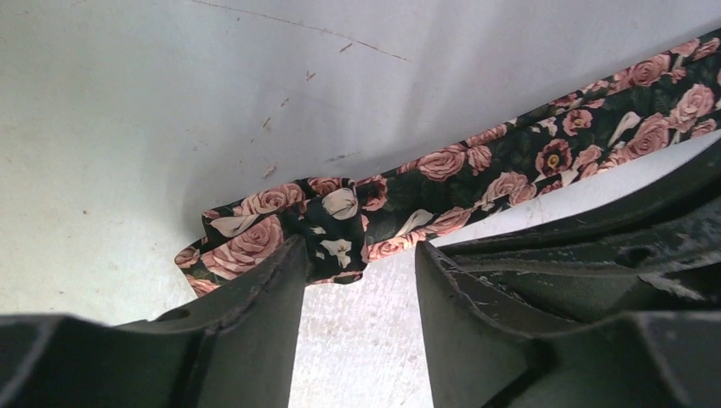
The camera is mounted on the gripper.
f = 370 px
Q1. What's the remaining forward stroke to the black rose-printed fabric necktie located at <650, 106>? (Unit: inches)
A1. Around 3 inches

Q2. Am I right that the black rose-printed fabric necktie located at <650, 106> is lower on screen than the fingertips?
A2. No

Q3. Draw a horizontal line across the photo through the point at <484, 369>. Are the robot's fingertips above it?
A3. Yes

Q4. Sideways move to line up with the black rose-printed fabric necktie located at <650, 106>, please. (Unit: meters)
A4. Right: 0.16 meters

